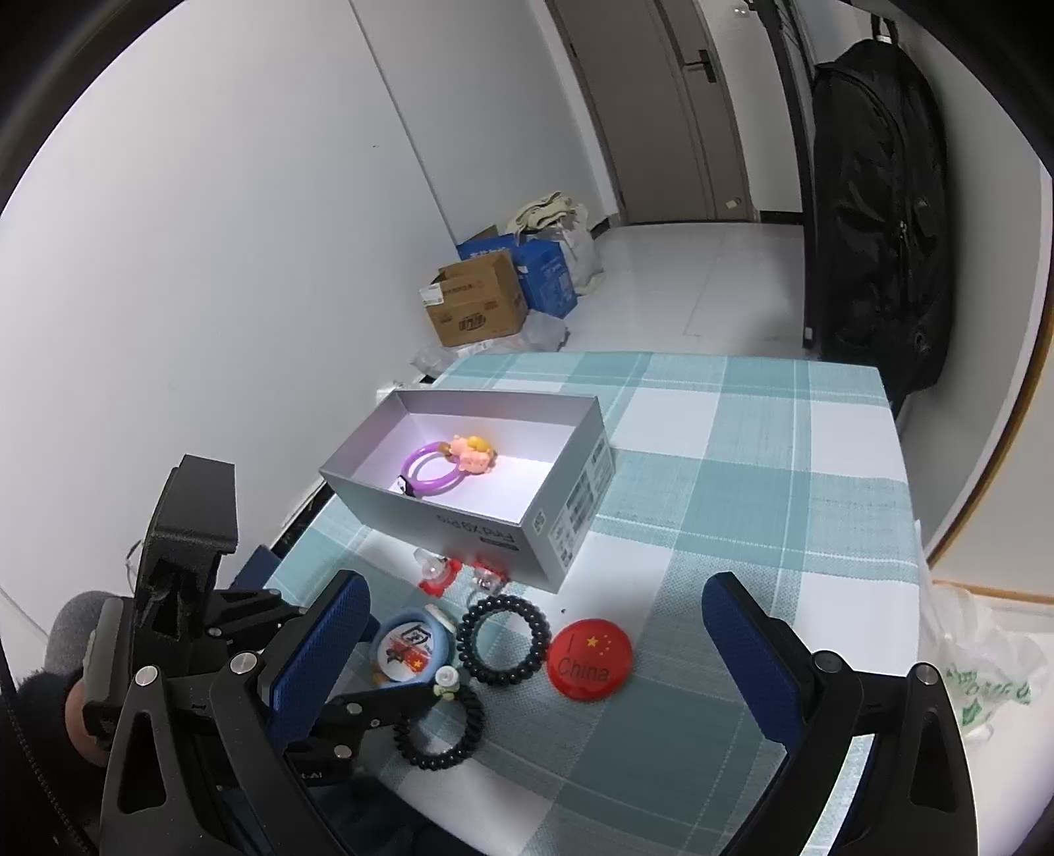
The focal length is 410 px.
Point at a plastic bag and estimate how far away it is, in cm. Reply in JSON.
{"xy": [543, 331], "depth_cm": 121.5}
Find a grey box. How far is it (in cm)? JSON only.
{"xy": [502, 524], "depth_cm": 18.2}
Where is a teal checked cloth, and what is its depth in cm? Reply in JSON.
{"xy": [766, 471], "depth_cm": 22.7}
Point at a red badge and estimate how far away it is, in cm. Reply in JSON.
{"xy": [591, 655], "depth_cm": 17.6}
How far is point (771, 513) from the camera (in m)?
0.20
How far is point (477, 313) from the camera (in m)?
1.14
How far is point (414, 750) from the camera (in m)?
0.16
